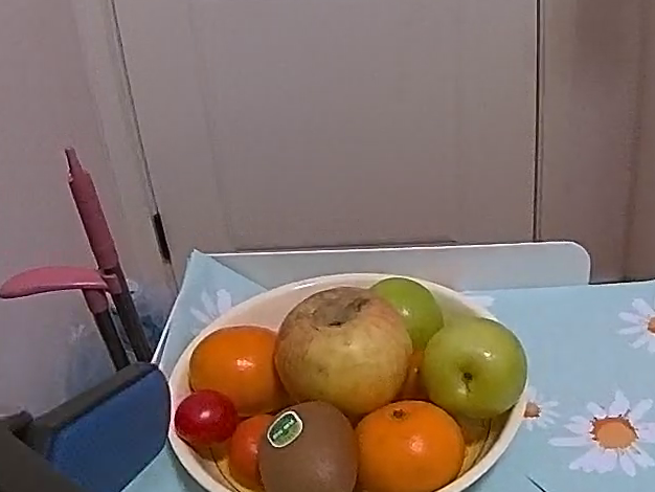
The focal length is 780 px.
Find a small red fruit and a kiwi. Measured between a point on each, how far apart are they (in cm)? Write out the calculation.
Small red fruit: pixel (205, 418), depth ≈ 37.9 cm
Kiwi: pixel (310, 451), depth ≈ 33.7 cm
Offset in the image plane ≈ 6.0 cm
Depth offset = 37.9 - 33.7 = 4.2 cm
Straight-line distance = √(offset in the image plane² + depth offset²) = √(6.0² + 4.2²) = 7.3 cm
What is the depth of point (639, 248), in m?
1.457
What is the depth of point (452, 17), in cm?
132.5
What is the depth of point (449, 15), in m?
1.322
